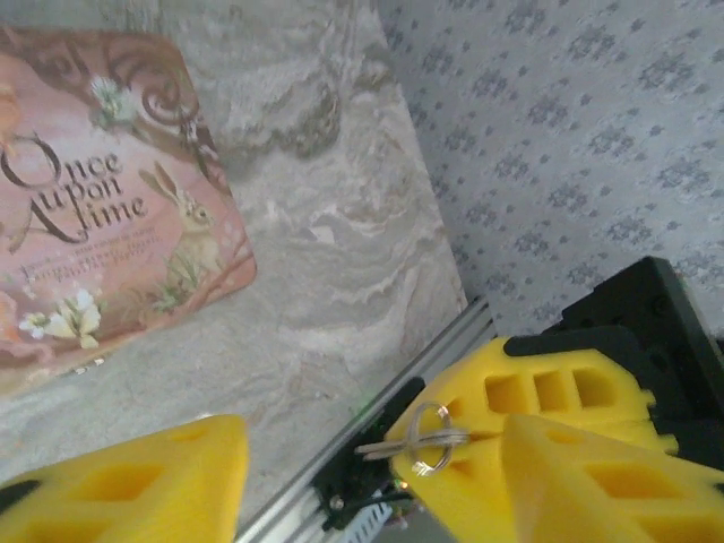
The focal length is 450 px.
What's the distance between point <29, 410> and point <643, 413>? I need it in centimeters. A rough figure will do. 35 centimetres
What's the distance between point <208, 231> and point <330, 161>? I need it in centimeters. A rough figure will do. 24 centimetres
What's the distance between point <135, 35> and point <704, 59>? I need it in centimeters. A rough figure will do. 53 centimetres
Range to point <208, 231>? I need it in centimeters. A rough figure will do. 30 centimetres
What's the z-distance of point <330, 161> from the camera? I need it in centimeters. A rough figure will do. 51 centimetres
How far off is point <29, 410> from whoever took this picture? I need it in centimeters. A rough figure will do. 29 centimetres
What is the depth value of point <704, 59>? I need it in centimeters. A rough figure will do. 46 centimetres
